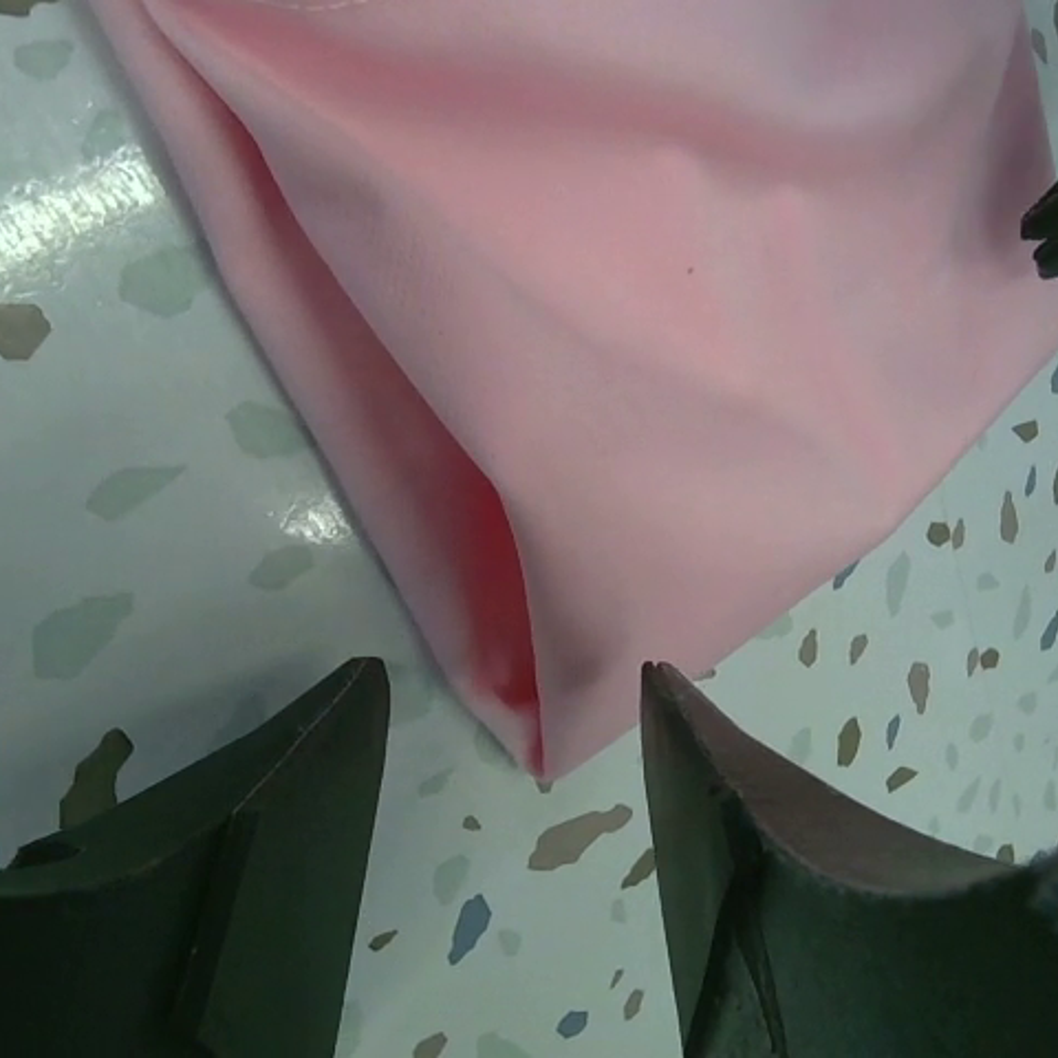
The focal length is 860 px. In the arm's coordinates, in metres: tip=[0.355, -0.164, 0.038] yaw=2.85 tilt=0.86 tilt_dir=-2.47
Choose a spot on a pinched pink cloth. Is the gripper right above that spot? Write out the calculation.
Pinched pink cloth: pixel (635, 298)
Spot straight below the gripper: (433, 637)
Gap right in the image ≈ 0.044 m
Gap up in the image ≈ 0.068 m
Image right, in the arm's axes = (cos(yaw), sin(yaw)) = (cos(2.85), sin(2.85)) = (-0.958, 0.287)
Image up, in the arm's axes = (-sin(yaw), cos(yaw)) = (-0.287, -0.958)
Move = gap right × image right + gap up × image up = 0.044 × (-0.958, 0.287) + 0.068 × (-0.287, -0.958) = (-0.062, -0.053) m
Goal = tip + move = (0.355, -0.164) + (-0.062, -0.053) = (0.293, -0.217) m
Distance to move = √((-0.062)² + (-0.053)²) = 0.082 m
Lined up (within 0.02 m)? 0.082 ≥ 0.02, so no
